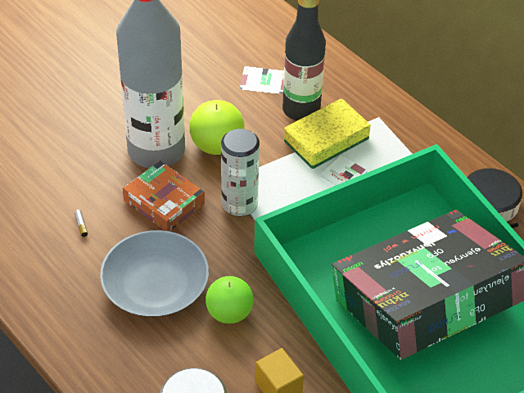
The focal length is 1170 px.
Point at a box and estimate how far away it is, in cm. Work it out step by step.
Position in the image: (429, 282)
Edges: (355, 316), (507, 245)
Apparent span = sqrt((507 - 355)^2 + (316 - 245)^2) = 168 px
Physical span: about 22.0 cm
Depth = focal length * physical span / apparent span = 1170 * 22.0 / 168 = 153.2 cm
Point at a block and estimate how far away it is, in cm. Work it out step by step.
Position in the image: (278, 374)
Edges: (255, 370), (299, 370)
Apparent span = 299 - 255 = 44 px
Physical span: about 5.6 cm
Depth = focal length * physical span / apparent span = 1170 * 5.6 / 44 = 148.9 cm
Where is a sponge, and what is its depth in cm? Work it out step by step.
Position in the image: (327, 133)
Edges: (294, 150), (360, 116)
Apparent span = sqrt((360 - 294)^2 + (150 - 116)^2) = 74 px
Physical span: about 11.7 cm
Depth = focal length * physical span / apparent span = 1170 * 11.7 / 74 = 185.0 cm
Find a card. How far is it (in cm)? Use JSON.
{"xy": [262, 80], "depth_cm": 188.5}
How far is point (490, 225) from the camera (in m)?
1.623
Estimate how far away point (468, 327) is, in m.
1.505
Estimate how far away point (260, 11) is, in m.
1.998
